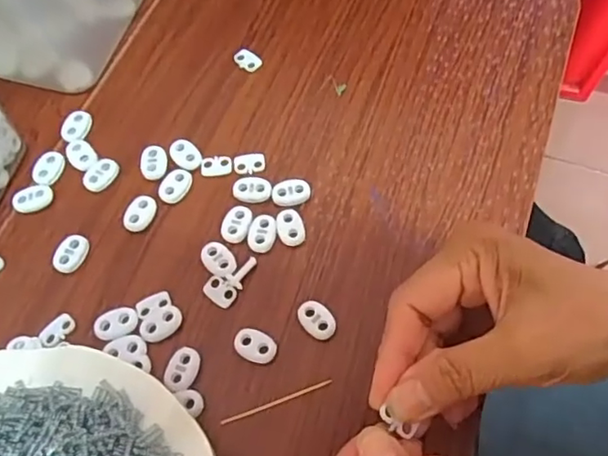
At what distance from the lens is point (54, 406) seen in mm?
278

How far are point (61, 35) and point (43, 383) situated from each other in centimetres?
23.7

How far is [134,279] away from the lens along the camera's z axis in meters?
0.33

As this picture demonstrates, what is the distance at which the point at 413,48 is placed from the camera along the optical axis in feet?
1.29

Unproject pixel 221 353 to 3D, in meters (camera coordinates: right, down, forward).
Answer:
(-0.043, 0.066, 0.306)

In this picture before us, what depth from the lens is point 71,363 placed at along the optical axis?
0.29 meters

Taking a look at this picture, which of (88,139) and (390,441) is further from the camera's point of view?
(88,139)

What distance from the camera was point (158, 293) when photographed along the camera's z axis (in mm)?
323

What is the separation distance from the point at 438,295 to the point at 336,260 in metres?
0.10

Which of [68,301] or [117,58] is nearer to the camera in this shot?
[68,301]

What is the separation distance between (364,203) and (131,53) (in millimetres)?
198

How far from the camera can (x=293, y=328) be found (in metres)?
0.31

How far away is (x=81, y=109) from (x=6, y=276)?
0.379 ft

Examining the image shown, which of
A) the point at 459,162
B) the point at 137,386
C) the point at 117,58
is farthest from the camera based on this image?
the point at 117,58

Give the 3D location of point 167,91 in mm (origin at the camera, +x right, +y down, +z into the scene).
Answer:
(-89, -90, 383)

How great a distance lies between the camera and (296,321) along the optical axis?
0.31 m

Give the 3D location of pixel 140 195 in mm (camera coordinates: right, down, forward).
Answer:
(-96, -19, 346)

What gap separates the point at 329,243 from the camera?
33.0 cm

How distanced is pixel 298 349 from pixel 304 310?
0.02m

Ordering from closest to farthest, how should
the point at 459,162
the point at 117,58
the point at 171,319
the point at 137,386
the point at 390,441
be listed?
the point at 390,441 < the point at 137,386 < the point at 171,319 < the point at 459,162 < the point at 117,58

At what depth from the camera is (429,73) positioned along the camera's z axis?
1.250ft

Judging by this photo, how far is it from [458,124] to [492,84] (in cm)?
4.1

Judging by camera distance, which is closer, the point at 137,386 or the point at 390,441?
the point at 390,441
